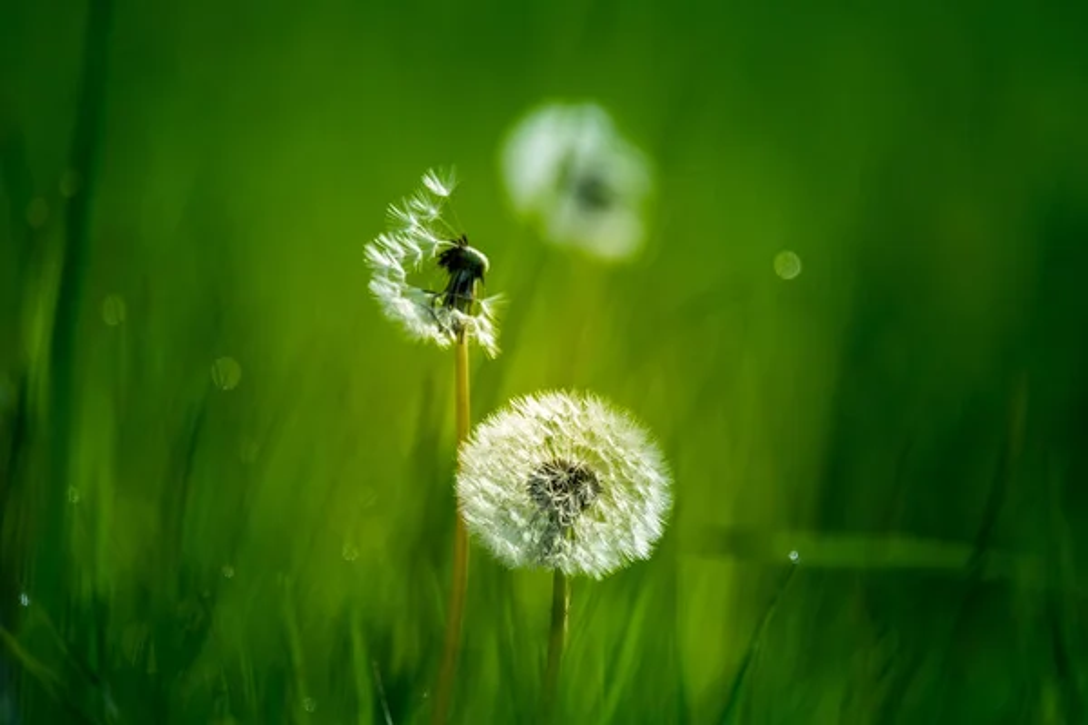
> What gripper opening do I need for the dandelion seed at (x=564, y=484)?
5 cm
